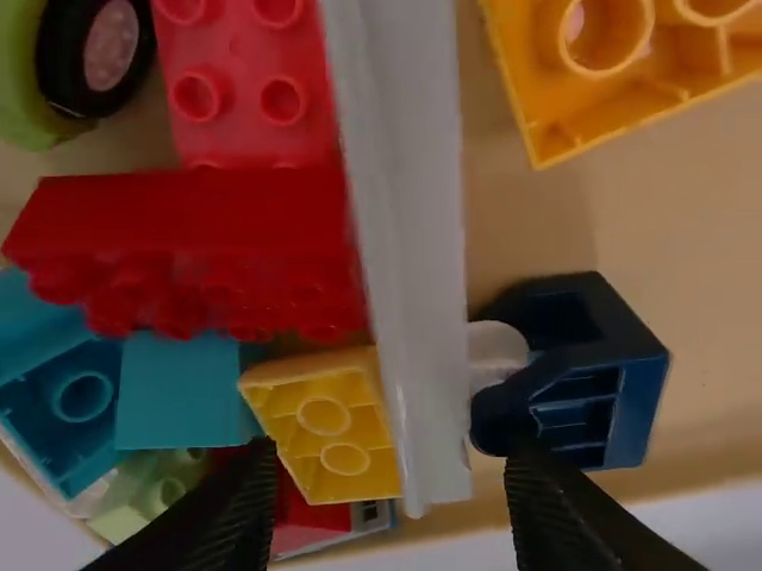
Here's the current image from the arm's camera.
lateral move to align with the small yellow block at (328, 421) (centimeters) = 1.5 left
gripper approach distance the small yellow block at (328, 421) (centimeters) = 1.4
